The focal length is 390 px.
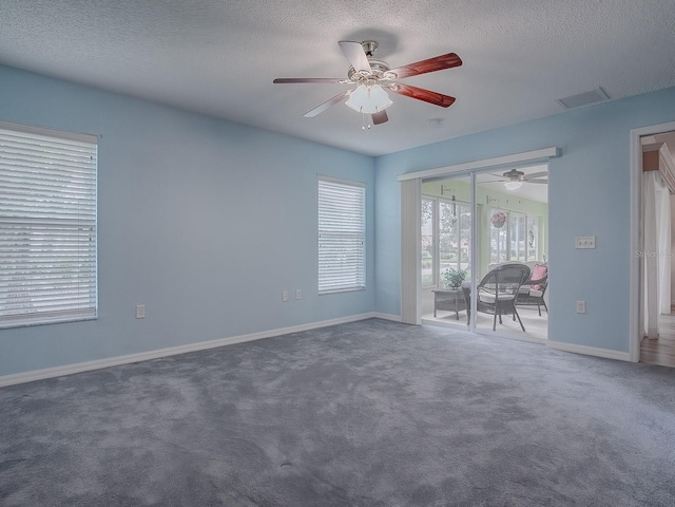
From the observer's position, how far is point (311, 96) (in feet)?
12.0

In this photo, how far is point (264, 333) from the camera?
4.62 metres

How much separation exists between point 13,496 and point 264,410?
1.28 meters

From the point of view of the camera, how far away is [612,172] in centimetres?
375

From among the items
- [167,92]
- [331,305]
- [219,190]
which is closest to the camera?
[167,92]

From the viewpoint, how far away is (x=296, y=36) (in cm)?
262

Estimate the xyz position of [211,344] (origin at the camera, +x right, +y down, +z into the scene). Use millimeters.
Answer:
(-1360, 984, 4160)

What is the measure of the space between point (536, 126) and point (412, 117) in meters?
1.38

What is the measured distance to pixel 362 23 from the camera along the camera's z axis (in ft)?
8.09

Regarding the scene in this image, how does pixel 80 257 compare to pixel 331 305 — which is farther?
pixel 331 305

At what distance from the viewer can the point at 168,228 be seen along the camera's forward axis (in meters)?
3.87

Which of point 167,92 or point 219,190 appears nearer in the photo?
point 167,92

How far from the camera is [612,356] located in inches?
148

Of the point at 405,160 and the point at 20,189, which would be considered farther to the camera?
the point at 405,160

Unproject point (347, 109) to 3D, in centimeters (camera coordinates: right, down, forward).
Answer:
(10, -148, 396)

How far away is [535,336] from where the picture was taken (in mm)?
4496

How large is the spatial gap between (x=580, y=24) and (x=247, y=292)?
12.5 feet

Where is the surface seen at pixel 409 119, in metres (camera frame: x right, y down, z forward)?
(0.80, -1.48, 4.28)

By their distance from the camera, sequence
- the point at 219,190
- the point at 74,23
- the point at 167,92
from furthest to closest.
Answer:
the point at 219,190 → the point at 167,92 → the point at 74,23

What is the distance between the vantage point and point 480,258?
4.99m

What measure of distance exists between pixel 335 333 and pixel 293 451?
2.83 m

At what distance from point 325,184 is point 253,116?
152 cm

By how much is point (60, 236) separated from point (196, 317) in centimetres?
143
